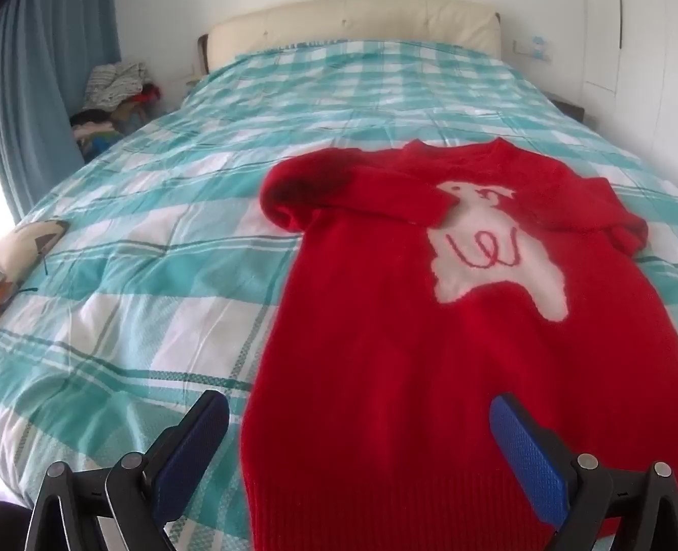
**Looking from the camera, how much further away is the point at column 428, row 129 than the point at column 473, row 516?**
38.4 cm.

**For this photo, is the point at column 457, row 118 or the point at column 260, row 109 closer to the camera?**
The point at column 457, row 118.

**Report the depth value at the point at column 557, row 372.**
14.9 cm.

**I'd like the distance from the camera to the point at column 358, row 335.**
19.8 cm.

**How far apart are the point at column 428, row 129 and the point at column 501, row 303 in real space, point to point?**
40.0 cm.

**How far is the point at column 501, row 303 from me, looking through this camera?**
19.9 cm.

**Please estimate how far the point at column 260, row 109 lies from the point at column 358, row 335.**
86.8 cm.

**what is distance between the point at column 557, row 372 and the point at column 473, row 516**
10.0 cm.

